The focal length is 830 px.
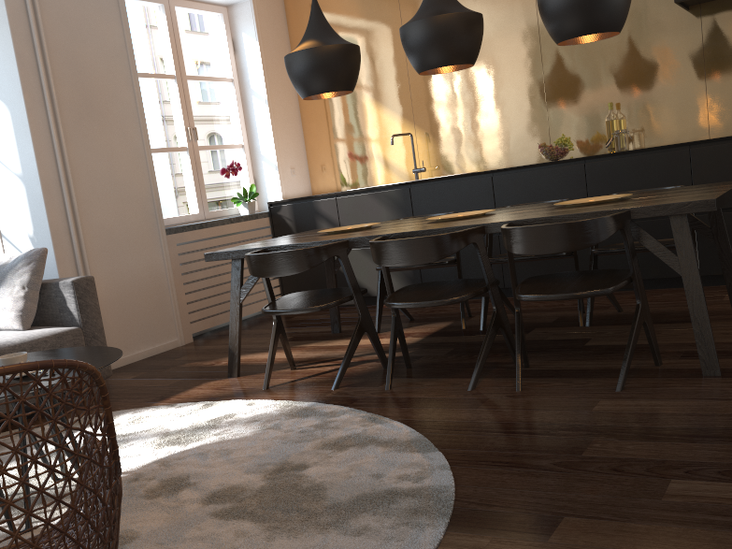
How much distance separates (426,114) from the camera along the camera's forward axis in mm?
6627

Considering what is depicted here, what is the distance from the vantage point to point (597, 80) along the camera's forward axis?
5958mm

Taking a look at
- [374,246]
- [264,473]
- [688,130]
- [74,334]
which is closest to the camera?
[264,473]

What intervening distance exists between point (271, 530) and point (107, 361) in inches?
31.7

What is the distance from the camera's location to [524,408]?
3.13 meters

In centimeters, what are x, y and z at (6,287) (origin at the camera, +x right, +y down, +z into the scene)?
(-188, 7, 426)

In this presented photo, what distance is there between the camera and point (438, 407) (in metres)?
3.30

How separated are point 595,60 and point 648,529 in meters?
4.58

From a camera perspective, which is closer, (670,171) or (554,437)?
(554,437)

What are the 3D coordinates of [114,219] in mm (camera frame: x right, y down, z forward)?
(-1606, -351, 5261)

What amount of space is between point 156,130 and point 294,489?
2103 centimetres

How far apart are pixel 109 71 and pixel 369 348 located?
8.12 feet

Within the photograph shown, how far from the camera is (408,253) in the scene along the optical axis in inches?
137

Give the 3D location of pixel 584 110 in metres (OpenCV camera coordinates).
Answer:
(1.56, -1.16, 6.03)

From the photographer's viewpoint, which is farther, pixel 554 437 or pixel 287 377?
pixel 287 377

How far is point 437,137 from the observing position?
260 inches

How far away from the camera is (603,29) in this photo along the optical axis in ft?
12.1

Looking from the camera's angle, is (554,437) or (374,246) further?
(374,246)

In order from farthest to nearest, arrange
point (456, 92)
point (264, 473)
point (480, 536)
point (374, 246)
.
point (456, 92)
point (374, 246)
point (264, 473)
point (480, 536)

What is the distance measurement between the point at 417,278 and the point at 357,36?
2120 mm

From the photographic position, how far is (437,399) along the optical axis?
341 cm

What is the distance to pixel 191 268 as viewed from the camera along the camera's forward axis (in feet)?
19.1

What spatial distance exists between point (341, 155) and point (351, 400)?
12.5 feet
